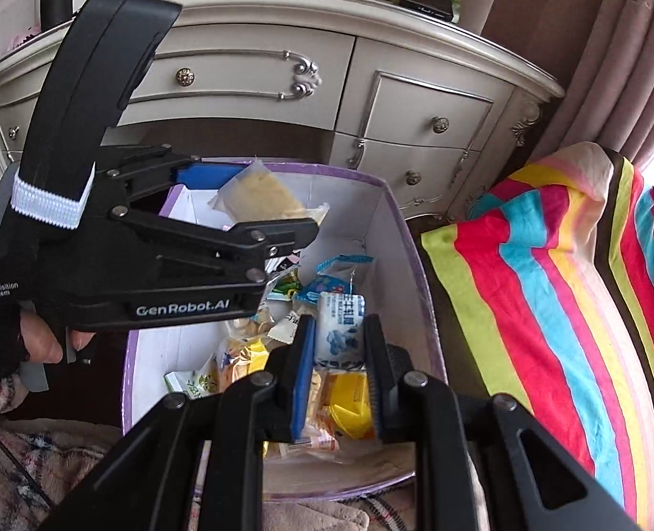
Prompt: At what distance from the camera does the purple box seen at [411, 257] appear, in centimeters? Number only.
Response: 27.2

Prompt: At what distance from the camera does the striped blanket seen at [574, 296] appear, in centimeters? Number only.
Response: 29.3

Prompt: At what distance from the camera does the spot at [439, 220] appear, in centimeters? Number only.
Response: 58.8

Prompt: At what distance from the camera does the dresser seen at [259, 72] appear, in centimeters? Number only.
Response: 31.8

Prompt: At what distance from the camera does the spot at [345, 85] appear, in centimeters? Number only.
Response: 33.6

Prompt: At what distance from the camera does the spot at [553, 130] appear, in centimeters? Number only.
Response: 33.6

